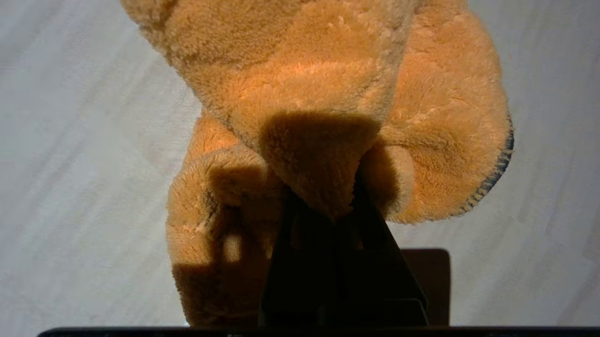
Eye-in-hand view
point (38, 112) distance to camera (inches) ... 6
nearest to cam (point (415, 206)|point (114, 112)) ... point (415, 206)
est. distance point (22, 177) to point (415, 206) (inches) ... 7
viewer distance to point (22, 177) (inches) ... 6
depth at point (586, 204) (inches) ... 7
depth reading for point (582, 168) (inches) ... 7
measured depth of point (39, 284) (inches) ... 6
